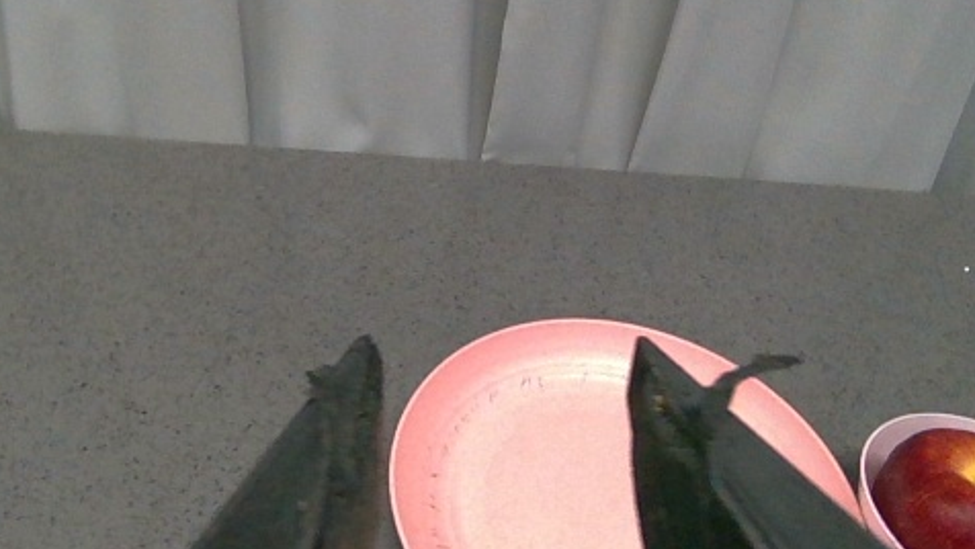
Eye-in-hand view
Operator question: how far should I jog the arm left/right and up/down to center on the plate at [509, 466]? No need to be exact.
37 millimeters right, 260 millimeters down
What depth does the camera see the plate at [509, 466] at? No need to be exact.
approximately 426 millimeters
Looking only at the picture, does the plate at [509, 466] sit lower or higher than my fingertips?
lower
